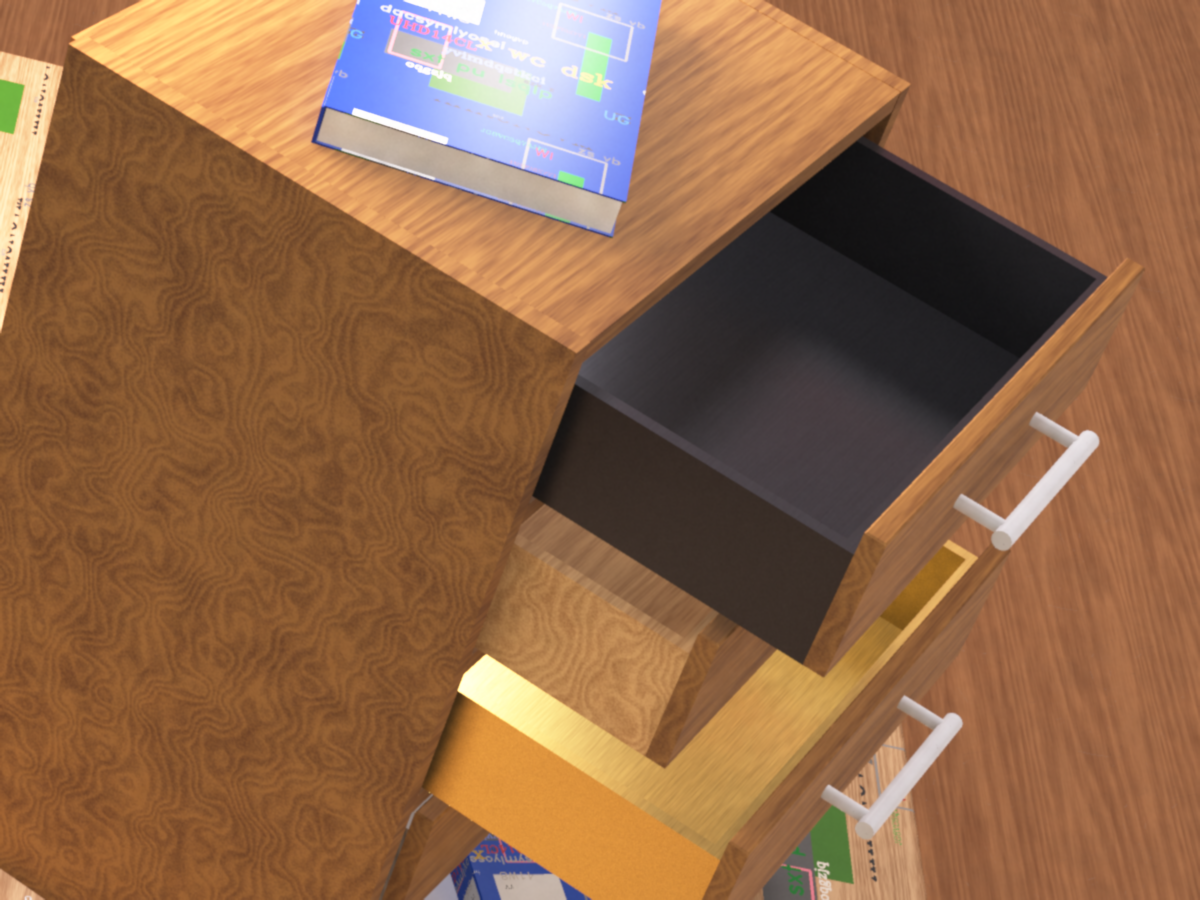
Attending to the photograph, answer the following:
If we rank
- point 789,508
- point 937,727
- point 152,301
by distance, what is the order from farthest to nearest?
point 937,727
point 152,301
point 789,508

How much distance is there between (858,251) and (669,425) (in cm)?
22.8

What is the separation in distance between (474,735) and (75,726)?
25.2cm

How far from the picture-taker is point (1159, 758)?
369.3 cm

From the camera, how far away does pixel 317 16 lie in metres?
1.62

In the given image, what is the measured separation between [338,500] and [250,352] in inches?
3.38

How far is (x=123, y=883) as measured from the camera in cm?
177.5

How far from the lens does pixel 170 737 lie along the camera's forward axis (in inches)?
67.12

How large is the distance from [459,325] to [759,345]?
0.845 ft

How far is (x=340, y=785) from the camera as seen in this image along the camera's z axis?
1657 millimetres

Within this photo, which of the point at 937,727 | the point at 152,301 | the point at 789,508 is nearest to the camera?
the point at 789,508

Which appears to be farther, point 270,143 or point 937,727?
point 937,727

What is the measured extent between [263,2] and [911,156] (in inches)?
120.71

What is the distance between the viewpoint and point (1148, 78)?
5035mm

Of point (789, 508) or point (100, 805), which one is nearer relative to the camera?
point (789, 508)

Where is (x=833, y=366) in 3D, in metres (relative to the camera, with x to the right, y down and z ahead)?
(0.126, -0.045, 1.701)

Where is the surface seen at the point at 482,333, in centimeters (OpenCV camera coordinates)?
(-5.5, -5.5, 148.2)

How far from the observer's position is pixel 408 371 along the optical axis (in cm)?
151.4

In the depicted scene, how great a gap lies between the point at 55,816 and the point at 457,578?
0.36 meters

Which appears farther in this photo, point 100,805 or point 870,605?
point 100,805

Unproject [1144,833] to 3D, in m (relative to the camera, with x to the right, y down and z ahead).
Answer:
(0.619, 0.436, 3.579)

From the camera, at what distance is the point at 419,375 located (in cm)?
151.2

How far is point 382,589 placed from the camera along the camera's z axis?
1.58m
